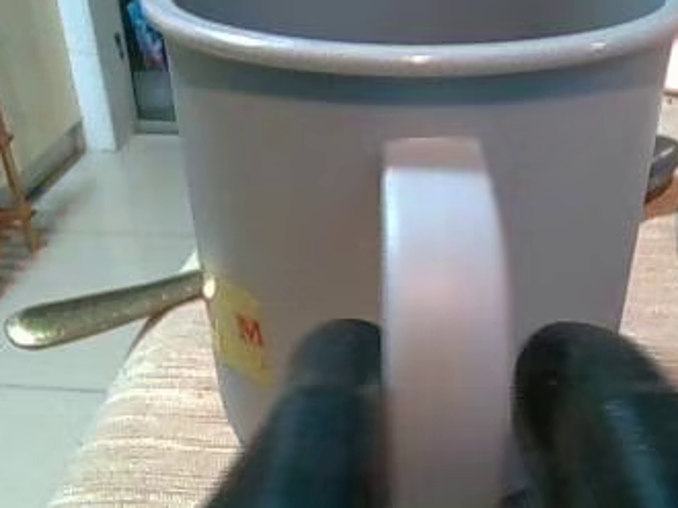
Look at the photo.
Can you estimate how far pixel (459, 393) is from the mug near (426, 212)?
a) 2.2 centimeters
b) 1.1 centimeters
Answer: a
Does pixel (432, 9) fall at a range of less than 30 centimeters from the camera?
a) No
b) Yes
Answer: b
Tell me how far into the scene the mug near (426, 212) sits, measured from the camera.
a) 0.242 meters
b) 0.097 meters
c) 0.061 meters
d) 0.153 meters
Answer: b
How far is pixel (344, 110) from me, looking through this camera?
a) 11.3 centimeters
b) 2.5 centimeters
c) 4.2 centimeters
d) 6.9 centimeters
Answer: a
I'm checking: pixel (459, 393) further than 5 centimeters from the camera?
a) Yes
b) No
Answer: a
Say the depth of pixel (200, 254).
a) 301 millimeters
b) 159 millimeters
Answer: b
